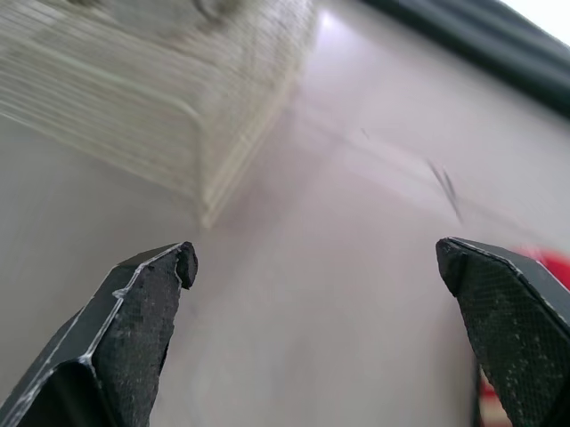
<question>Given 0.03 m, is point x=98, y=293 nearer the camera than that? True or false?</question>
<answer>False.</answer>
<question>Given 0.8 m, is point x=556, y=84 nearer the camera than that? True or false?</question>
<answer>True.</answer>
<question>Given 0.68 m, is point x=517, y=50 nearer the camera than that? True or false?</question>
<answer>True.</answer>
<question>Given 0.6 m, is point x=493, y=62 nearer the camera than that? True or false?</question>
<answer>True.</answer>
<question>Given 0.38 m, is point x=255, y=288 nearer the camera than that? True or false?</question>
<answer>True.</answer>
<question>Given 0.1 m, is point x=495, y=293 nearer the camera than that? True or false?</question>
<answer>True.</answer>
